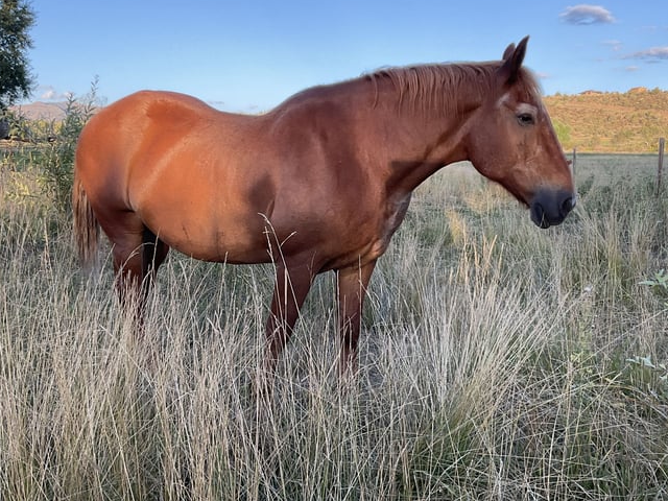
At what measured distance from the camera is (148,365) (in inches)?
93.7

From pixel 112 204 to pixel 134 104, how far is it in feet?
2.15

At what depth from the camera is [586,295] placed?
11.4ft

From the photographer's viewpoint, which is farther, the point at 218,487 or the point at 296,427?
the point at 296,427

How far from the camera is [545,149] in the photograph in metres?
2.21

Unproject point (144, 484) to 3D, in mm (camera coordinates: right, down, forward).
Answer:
(-630, 780, 1615)

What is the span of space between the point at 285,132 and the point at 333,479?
1683 millimetres

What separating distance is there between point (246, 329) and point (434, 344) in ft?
3.18

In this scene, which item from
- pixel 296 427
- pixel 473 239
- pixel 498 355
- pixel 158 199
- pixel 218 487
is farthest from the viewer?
pixel 473 239

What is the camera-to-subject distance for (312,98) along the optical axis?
2.58 m

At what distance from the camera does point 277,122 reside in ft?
8.58

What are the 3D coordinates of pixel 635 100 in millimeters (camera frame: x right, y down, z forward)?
(32548, -16191, 51657)

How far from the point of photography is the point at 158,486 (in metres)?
1.66

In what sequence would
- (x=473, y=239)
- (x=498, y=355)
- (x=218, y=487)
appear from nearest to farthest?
(x=218, y=487) < (x=498, y=355) < (x=473, y=239)

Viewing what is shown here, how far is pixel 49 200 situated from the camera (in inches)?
213

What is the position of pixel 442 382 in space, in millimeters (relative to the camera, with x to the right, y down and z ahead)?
(477, 581, 2119)

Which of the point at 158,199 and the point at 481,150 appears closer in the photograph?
the point at 481,150

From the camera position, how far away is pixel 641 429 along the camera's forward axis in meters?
2.11

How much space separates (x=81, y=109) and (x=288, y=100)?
12.2 ft

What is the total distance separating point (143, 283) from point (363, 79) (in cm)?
184

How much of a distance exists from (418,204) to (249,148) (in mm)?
6867

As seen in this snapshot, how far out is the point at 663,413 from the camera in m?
2.06

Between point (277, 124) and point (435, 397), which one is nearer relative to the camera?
point (435, 397)
